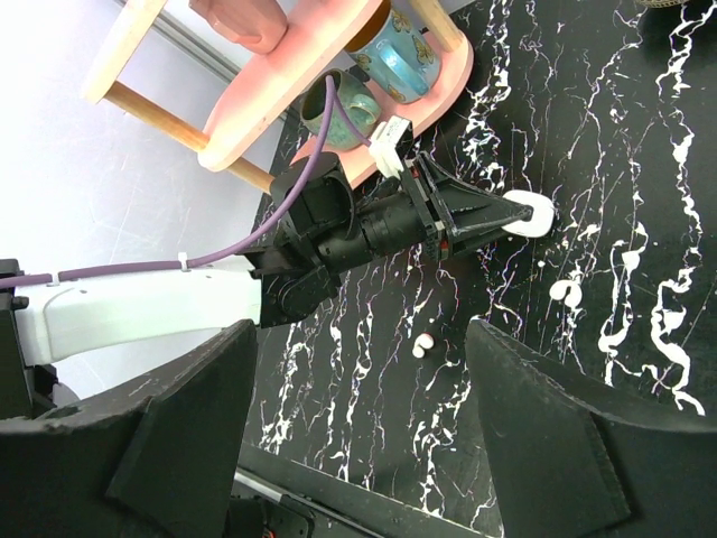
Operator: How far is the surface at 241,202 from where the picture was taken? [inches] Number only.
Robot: 36.3
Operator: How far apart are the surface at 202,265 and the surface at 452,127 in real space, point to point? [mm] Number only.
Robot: 388
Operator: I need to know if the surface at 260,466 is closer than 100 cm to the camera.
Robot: yes
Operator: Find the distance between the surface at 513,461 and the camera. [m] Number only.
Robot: 0.102
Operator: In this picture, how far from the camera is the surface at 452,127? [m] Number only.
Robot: 0.599
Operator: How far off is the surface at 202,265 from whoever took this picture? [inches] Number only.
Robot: 15.3
